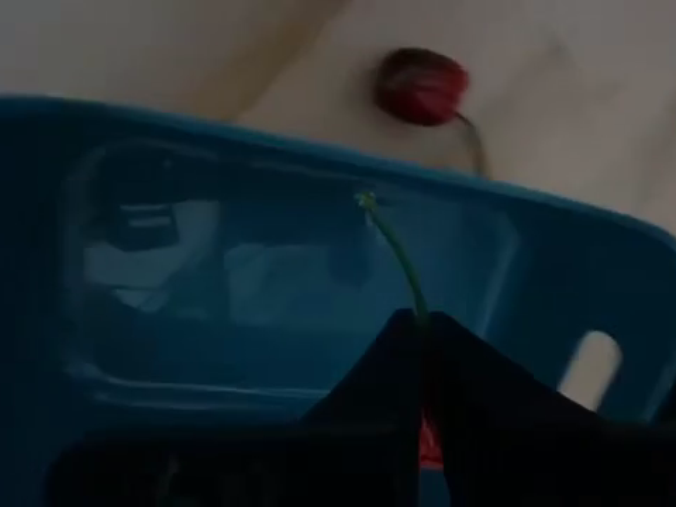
### Could you figure out which of the cherry near (421, 85) and the tupperware near (249, 282) is farther away?
tupperware

### Along the viewing direction, how far away is the spot at pixel (266, 192)? I need it in millimetres. No need to be exact. Leave out the unit.
126

### Calculate the distance from the tupperware near (249, 282) to the cherry near (421, 85). I need it in millimetres. No need to be exact. Leave out the unit.
72

### So how far away from us is the spot at pixel (97, 280) in this picture? I need it in millimetres. No need to be exact. Leave out the unit.
127

### At what distance from the camera does the spot at pixel (500, 385) appear? I need it in millimetres. No need to be exact. Leave out the unit.
66

### the spot at pixel (237, 307) or the spot at pixel (407, 333) nearer to camera
spot at pixel (407, 333)

### Along the viewing direction, how far away is the spot at pixel (507, 302)? I need it in millimetres. No need to be exact. Leave out the unit.
148

